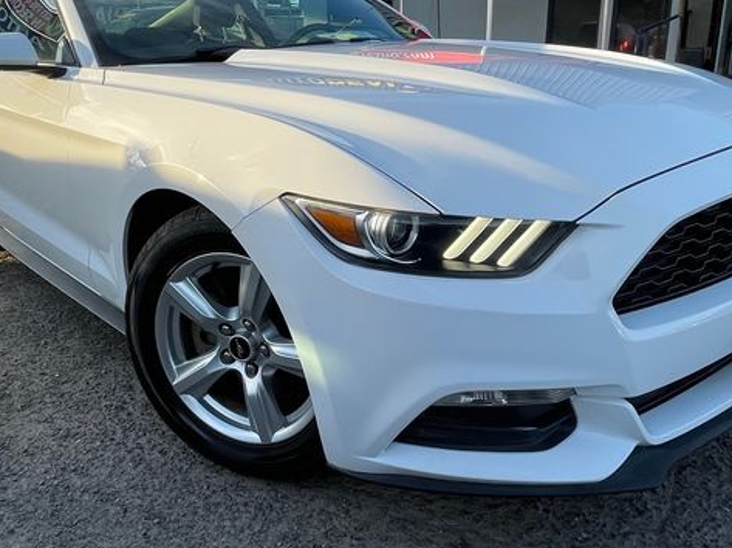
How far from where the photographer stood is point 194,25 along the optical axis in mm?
2886

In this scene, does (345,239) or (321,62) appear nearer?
(345,239)

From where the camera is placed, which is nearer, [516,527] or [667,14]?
[516,527]

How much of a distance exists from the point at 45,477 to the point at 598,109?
1.84 metres

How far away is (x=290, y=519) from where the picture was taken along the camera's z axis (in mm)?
2027

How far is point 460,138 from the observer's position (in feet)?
5.49

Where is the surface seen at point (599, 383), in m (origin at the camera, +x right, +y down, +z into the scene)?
(0.49, 0.23, 1.60)

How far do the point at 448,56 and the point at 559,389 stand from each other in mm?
1382

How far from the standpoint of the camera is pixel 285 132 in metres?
1.79

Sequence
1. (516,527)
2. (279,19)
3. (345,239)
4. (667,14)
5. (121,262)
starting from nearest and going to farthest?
(345,239) → (516,527) → (121,262) → (279,19) → (667,14)

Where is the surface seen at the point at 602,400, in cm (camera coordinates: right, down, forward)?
(51, 27, 164)

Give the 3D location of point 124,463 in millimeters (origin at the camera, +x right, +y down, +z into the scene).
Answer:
(-725, 568, 2279)

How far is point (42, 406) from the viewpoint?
2611mm

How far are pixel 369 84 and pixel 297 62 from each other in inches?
20.0

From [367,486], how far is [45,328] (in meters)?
1.78

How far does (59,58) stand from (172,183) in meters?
1.12

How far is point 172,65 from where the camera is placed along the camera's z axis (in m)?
2.56

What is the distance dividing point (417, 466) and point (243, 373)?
637mm

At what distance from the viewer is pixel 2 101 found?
10.1ft

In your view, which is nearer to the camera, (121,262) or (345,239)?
(345,239)

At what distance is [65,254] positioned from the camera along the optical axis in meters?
2.77

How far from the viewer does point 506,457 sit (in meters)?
1.66

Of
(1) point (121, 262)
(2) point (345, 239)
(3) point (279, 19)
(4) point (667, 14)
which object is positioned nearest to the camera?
(2) point (345, 239)
